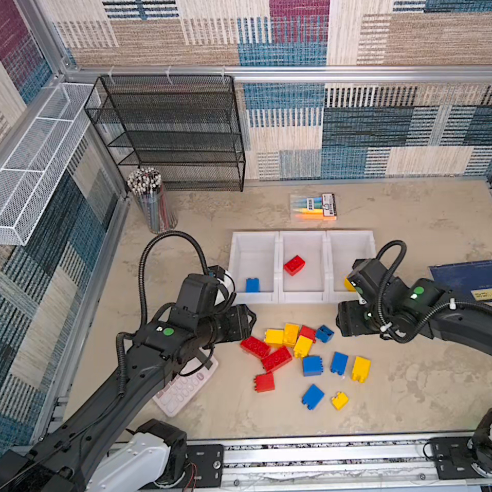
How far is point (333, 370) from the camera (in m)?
0.86
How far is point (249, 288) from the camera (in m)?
0.96
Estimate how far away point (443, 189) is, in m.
1.22
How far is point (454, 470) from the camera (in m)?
0.74
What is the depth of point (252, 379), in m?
0.85
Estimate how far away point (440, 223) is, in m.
1.13
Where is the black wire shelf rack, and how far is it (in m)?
(184, 129), 1.112 m
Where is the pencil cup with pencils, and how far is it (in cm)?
(147, 186), 97.7 cm
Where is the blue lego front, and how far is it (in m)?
(311, 397), 0.823 m
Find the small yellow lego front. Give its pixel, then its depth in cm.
(341, 400), 81.4 cm
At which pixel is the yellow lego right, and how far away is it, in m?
(361, 366), 0.843 m
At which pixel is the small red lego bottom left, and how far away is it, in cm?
(263, 382), 84.6 cm
